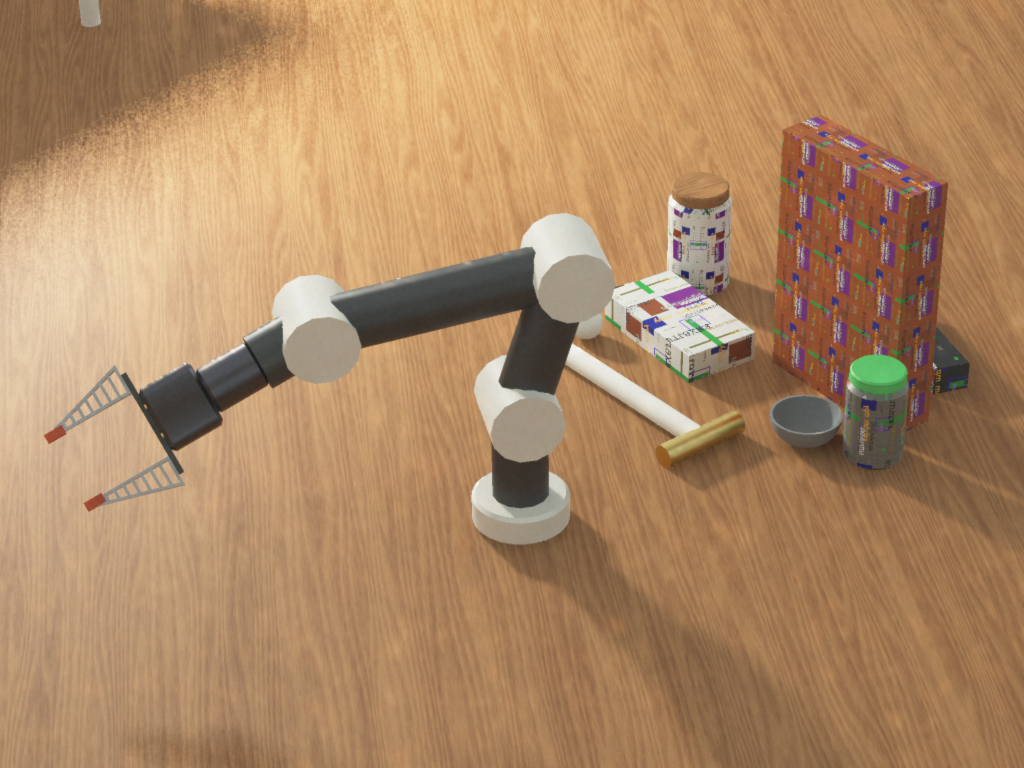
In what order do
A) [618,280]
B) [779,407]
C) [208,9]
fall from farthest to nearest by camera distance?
[208,9]
[618,280]
[779,407]

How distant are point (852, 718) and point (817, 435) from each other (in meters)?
0.449

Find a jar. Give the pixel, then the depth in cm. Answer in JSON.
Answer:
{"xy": [875, 412], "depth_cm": 294.9}

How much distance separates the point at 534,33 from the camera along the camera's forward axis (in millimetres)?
3945

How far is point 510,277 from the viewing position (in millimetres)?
2753

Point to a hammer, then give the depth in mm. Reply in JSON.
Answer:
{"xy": [658, 412], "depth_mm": 3061}

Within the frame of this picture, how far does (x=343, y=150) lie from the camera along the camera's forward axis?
3648mm

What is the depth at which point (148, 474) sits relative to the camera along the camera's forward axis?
3009 mm

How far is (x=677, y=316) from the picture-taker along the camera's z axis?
3204mm

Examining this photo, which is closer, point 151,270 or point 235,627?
point 235,627

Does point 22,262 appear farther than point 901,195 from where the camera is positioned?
Yes

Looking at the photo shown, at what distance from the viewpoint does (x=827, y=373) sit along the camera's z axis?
3105mm

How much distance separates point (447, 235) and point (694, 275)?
0.347 metres

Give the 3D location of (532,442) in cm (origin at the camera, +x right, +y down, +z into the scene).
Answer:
(2.1, 6.1, 282.6)

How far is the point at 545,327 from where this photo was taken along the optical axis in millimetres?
2773

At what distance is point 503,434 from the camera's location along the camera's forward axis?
9.229ft

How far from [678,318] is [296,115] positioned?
78.3cm

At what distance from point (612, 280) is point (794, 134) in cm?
38.2

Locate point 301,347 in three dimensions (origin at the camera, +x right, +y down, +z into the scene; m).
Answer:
(-0.214, -0.037, 2.774)
